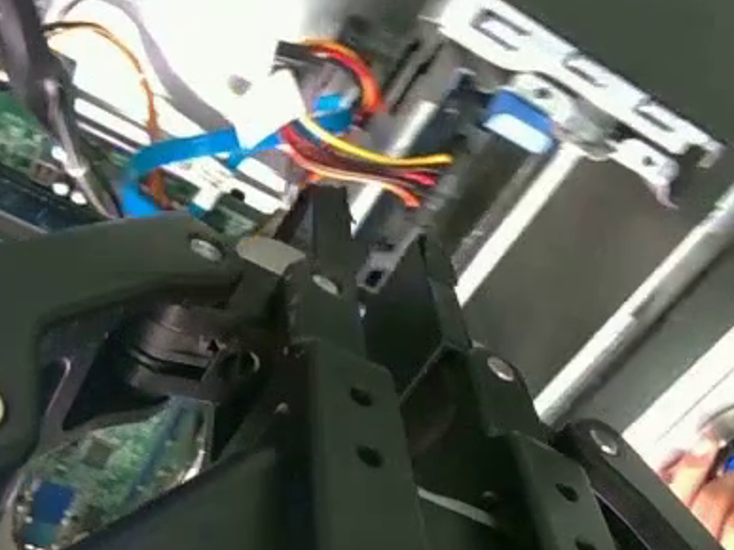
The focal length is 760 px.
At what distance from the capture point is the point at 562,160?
209 mm

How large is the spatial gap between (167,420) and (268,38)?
22.2cm

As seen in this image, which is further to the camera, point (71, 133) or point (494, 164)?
point (71, 133)

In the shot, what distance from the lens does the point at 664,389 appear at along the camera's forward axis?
225 millimetres

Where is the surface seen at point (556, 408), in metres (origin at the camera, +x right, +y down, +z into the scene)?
(0.058, 0.041, 0.235)

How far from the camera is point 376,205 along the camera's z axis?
221mm

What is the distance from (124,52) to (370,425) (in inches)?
11.07

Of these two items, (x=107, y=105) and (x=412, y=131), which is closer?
(x=412, y=131)

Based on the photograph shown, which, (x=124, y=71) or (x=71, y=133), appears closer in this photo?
(x=71, y=133)

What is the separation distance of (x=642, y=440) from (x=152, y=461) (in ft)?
0.989

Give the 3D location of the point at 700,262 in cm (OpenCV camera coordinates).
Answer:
(9.0, -0.3, 21.0)

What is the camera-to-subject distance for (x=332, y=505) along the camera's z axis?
70 millimetres

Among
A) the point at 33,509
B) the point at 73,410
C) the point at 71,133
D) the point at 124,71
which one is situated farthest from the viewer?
the point at 33,509

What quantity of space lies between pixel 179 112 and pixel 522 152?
0.201m

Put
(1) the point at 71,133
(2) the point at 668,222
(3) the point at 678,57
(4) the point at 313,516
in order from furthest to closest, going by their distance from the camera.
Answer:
1. (1) the point at 71,133
2. (2) the point at 668,222
3. (3) the point at 678,57
4. (4) the point at 313,516

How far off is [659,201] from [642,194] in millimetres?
15

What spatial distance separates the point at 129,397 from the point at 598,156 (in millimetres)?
149

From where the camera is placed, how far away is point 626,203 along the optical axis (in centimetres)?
26.8

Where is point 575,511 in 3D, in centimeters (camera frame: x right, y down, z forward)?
(2.4, 2.8, 8.9)

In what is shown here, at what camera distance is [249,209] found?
36.7 centimetres

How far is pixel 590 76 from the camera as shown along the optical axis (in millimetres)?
183

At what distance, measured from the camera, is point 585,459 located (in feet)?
0.376

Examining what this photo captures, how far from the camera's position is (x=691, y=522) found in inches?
4.13
